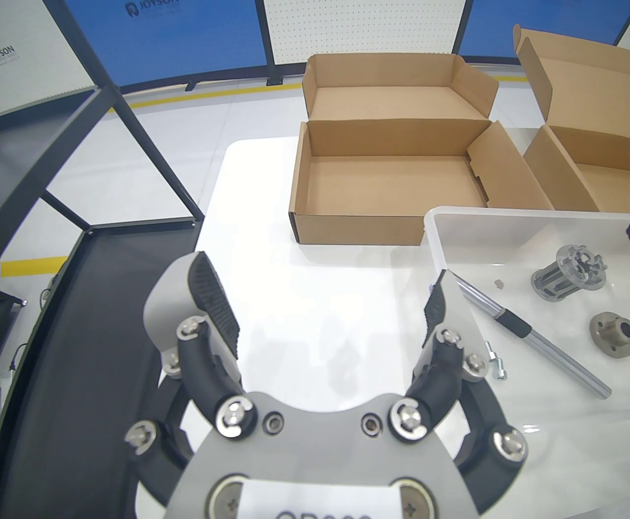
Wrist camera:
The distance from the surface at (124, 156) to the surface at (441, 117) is 168.3 centimetres.
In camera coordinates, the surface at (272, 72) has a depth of 155.1 centimetres.
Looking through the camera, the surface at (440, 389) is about 6.9 centimetres away.
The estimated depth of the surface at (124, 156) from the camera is 134.5 centimetres.
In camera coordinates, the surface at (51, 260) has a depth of 102.5 centimetres.
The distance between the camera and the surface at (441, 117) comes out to 38.4 centimetres.
